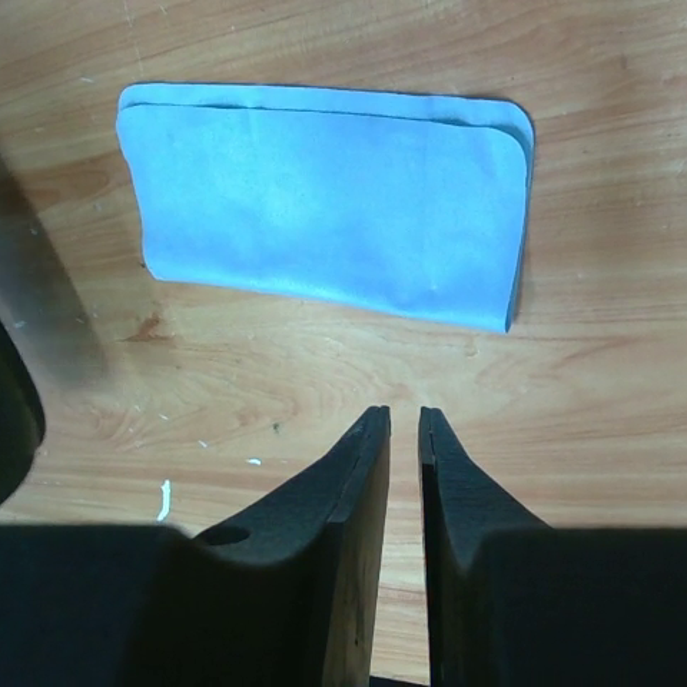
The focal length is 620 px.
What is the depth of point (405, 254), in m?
0.196
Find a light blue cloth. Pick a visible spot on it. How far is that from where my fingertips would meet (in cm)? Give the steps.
Where the fingertips would meet: at (403, 421), depth ≈ 14.9 cm
Light blue cloth: at (338, 196), depth ≈ 19.5 cm
Forward = object depth − fingertip depth = 19.5 − 14.9 = 4.6 cm
Right of the fingertips ≈ -2.2 cm
Down from the fingertips ≈ -6.5 cm
Straight-line distance = √(forward² + right² + down²) = √(4.6² + (-2.2)² + (-6.5)²) = 8.3 cm
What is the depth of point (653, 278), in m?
0.176
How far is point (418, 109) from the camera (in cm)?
17.5
